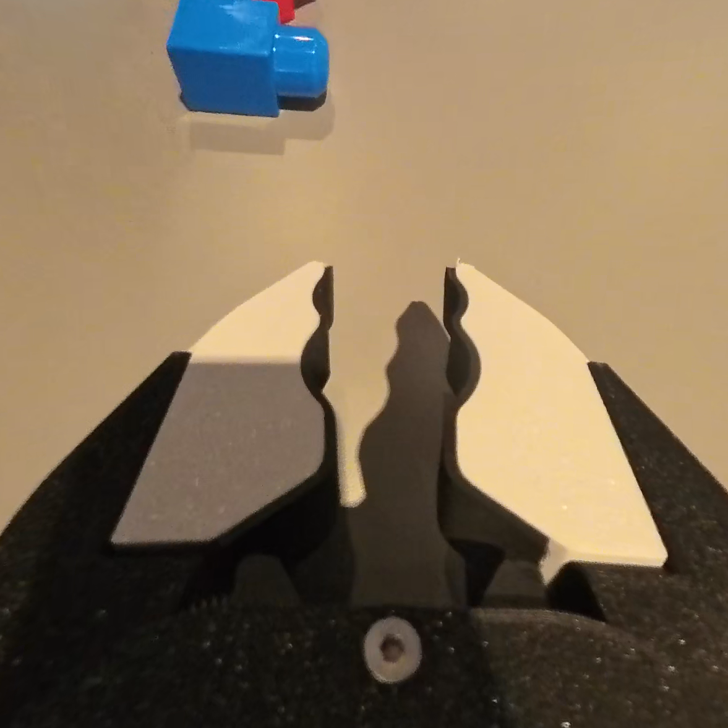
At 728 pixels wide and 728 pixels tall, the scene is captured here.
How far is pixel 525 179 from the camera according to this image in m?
0.199

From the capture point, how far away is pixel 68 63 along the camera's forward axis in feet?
0.684

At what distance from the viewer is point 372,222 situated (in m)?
0.190

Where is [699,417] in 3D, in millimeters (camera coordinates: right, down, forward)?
(118, 17, 171)

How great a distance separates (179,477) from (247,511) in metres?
0.012

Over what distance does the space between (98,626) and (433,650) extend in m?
0.036

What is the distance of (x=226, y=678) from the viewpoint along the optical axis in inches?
2.02

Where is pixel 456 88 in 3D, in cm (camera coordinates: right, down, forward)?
(4.4, -12.9, 21.4)

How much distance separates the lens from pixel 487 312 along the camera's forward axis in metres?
0.102

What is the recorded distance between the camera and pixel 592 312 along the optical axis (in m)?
0.182

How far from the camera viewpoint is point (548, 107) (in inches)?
8.34

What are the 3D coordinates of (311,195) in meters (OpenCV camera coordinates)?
(-0.020, -0.069, 0.193)

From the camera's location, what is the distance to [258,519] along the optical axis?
6.9cm

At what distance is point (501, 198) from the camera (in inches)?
7.72

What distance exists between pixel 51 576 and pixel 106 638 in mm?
11
